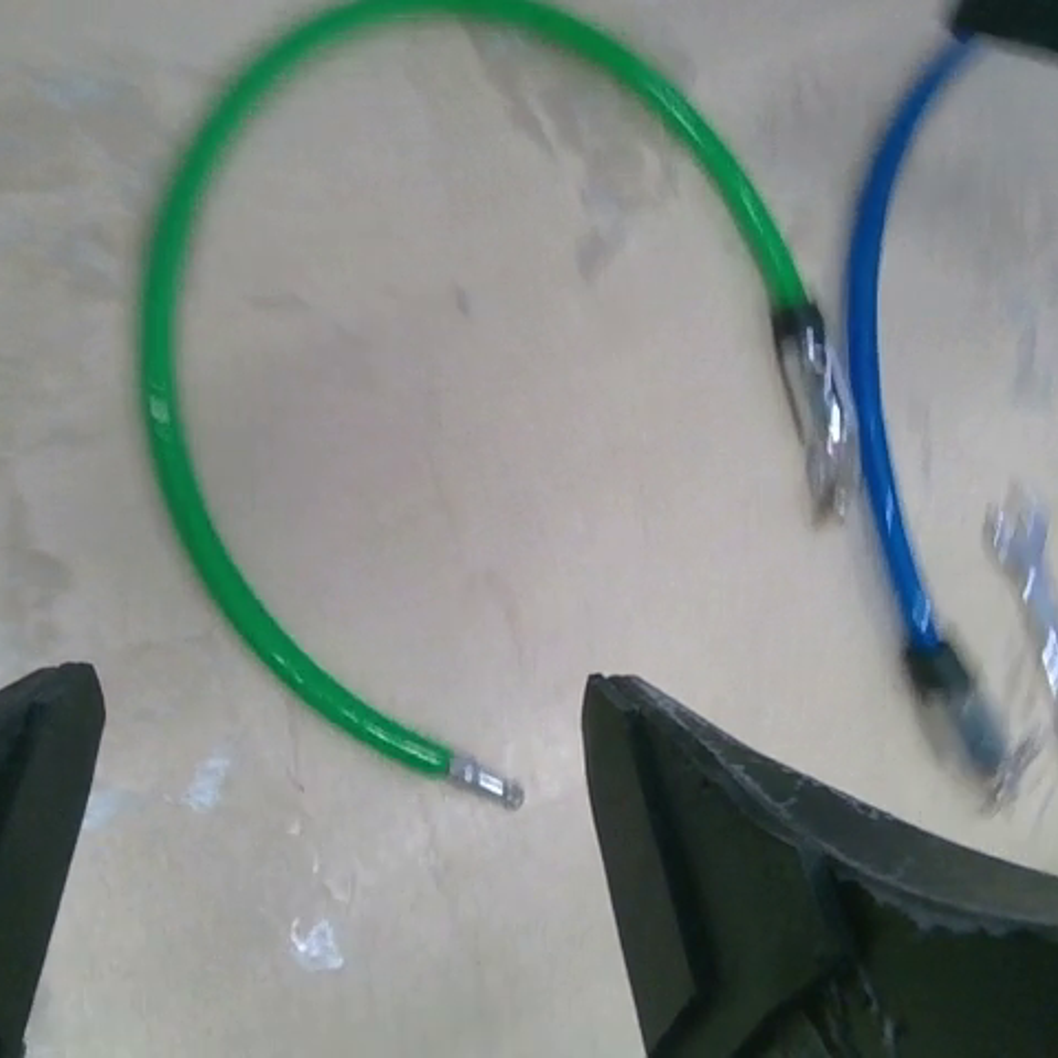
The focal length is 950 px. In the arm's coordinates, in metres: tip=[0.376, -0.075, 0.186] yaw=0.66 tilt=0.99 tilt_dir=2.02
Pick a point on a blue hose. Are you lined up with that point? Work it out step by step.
Blue hose: at (884, 175)
Where the gripper would land if it went straight down: (198, 667)
Gap right in the picture ~ 0.295 m
Gap up in the picture ~ 0.218 m
Picture right, in the arm's axes = (cos(yaw), sin(yaw)) = (cos(0.66), sin(0.66)) = (0.790, 0.613)
Picture up, in the arm's axes = (-sin(yaw), cos(yaw)) = (-0.613, 0.790)
Move = gap right * picture right + gap up * picture up = 0.295 * (0.790, 0.613) + 0.218 * (-0.613, 0.790) = (0.099, 0.353) m
Target = tip + move = (0.376, -0.075) + (0.099, 0.353) = (0.475, 0.278) m
Length of the move = sqrt(0.099**2 + 0.353**2) = 0.367 m
Lined up (within 0.02 m)? 0.367 >= 0.02, so no
